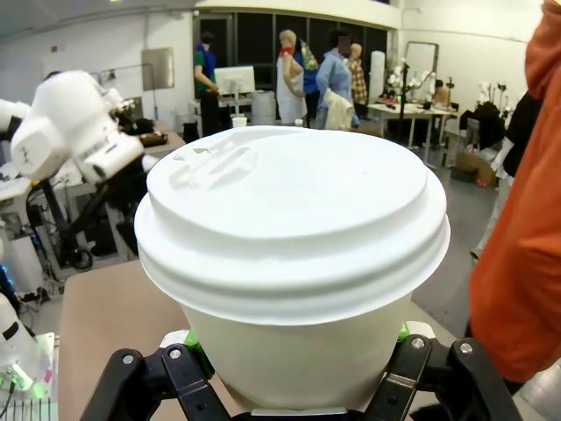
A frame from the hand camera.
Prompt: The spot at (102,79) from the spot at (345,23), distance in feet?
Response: Going straight from the spot at (102,79) to the spot at (345,23) covers 17.2 ft.

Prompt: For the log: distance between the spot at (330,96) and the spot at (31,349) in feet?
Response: distance from the spot at (330,96) to the spot at (31,349) is roughly 8.9 ft

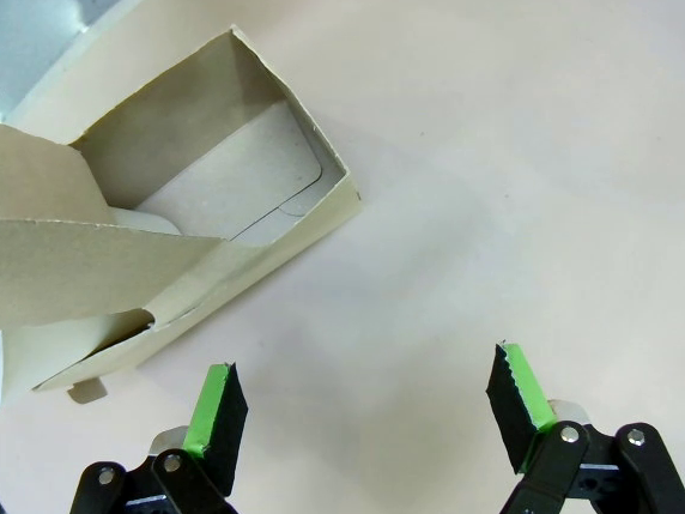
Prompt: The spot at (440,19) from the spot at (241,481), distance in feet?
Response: Going straight from the spot at (440,19) to the spot at (241,481) covers 1.0 ft.

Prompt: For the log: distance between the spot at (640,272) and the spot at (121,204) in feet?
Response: distance from the spot at (640,272) to the spot at (121,204) is roughly 1.1 ft

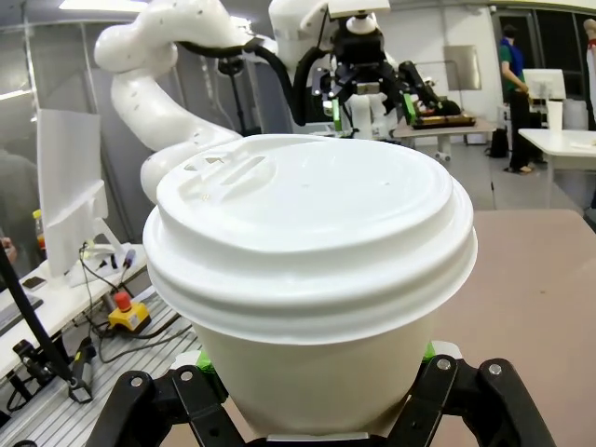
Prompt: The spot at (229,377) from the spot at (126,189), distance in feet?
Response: Going straight from the spot at (229,377) to the spot at (126,189) covers 11.6 ft.

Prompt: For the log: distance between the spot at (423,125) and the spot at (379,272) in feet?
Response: distance from the spot at (423,125) to the spot at (379,272) is roughly 6.4 ft

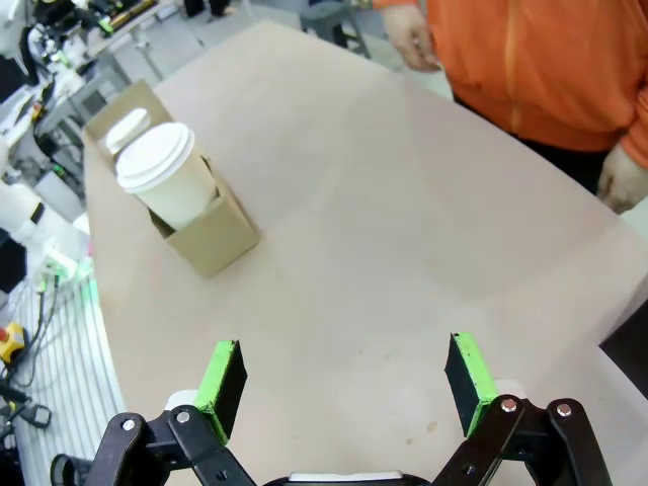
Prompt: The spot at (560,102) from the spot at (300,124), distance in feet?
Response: Going straight from the spot at (560,102) to the spot at (300,124) covers 1.3 ft.

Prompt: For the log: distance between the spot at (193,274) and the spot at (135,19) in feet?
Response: distance from the spot at (193,274) to the spot at (135,19) is roughly 6.2 ft

